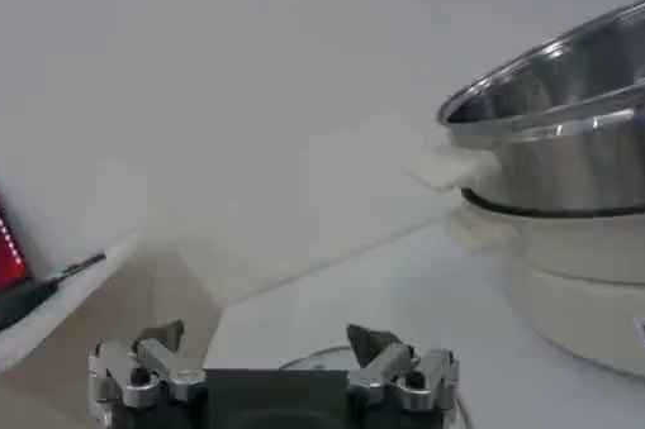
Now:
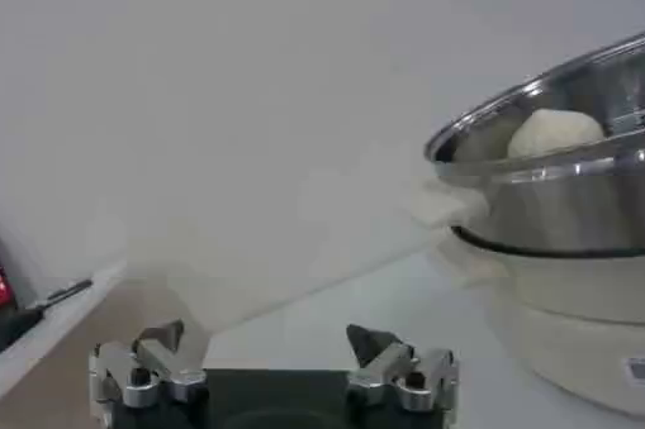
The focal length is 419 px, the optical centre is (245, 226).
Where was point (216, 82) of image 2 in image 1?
[225, 53]
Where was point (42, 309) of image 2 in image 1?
[56, 282]
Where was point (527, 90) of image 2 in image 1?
[547, 52]
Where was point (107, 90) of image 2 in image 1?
[116, 63]
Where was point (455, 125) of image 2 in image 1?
[470, 90]
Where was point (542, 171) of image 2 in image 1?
[558, 127]
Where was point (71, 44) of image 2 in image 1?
[80, 17]
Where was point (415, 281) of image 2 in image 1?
[426, 253]
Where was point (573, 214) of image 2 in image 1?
[587, 171]
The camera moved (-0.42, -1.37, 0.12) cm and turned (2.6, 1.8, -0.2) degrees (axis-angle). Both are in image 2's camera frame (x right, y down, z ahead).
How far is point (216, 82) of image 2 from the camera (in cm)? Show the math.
Match in image 1: (225, 53)
Lens distortion: small
Without the rotation = (225, 53) rotated by (-2.6, -1.8, 0.2) degrees = (213, 74)
Parallax in y = 74 - 82 = -8 px, too small to triangulate
Estimated depth ~ 69.3 cm
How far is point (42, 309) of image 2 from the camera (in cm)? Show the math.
Match in image 1: (56, 282)
Lens distortion: small
Without the rotation = (56, 282) rotated by (-2.6, -1.8, 0.2) degrees = (38, 302)
Parallax in y = 302 - 309 = -7 px, too small to triangulate
Estimated depth ~ 66.0 cm
